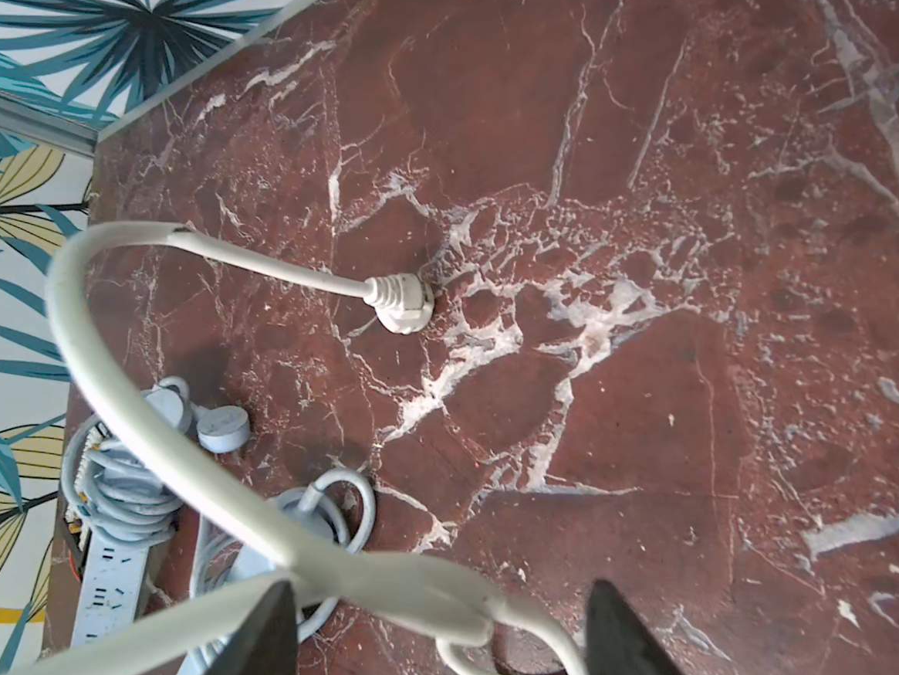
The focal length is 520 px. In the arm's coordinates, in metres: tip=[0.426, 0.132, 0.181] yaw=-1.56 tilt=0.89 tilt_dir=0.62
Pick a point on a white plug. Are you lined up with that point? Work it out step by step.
White plug: at (400, 296)
Going straight down, the gripper lands at: (660, 509)
Offset right in the image ≈ -0.129 m
Offset up in the image ≈ 0.102 m
Image right, in the arm's axes = (cos(yaw), sin(yaw)) = (cos(-1.56), sin(-1.56)) = (0.011, -1.000)
Image up, in the arm's axes = (-sin(yaw), cos(yaw)) = (1.000, 0.011)
Move = offset right * image right + offset up * image up = -0.129 * (0.011, -1.000) + 0.102 * (1.000, 0.011) = (0.101, 0.130) m
Goal = tip + move = (0.426, 0.132) + (0.101, 0.130) = (0.527, 0.262) m
Length of the move = sqrt(0.101^2 + 0.130^2) = 0.165 m
Lined up (within 0.02 m)? 0.165 >= 0.02, so no
